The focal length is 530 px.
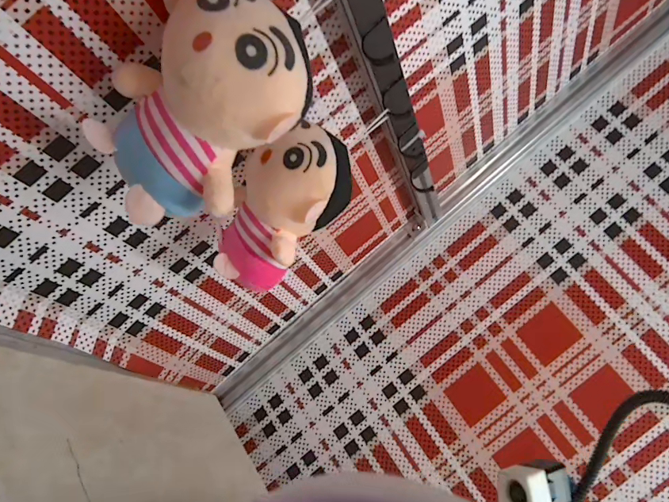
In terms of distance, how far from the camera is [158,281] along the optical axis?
0.67m

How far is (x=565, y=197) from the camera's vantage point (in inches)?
34.23

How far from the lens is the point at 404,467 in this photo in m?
0.80

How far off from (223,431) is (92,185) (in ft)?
1.36

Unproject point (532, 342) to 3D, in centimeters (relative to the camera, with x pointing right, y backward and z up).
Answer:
(30.4, -80.8, -13.6)

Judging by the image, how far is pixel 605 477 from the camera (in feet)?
2.34

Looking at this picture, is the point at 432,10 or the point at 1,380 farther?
the point at 432,10

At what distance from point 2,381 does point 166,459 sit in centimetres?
20.5

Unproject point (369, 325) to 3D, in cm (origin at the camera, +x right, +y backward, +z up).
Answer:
(6.1, -89.7, -12.3)

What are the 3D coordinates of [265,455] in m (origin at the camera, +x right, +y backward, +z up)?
(-0.117, -0.878, -0.330)

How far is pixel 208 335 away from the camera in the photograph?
2.631 feet

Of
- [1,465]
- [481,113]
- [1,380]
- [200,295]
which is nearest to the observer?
[1,465]

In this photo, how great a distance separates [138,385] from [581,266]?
66.5cm

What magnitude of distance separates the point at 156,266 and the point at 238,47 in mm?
343

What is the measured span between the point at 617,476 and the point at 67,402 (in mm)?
706

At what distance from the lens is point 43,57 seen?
1.382ft

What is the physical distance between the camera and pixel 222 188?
16.74 inches

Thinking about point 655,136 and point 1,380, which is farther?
point 655,136

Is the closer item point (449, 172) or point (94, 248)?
point (94, 248)

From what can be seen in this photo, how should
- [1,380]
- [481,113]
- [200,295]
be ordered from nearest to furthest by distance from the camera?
[1,380] < [200,295] < [481,113]

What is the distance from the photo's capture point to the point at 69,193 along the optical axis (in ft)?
1.70

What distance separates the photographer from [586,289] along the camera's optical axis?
0.81 meters

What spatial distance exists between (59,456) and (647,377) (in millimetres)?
749
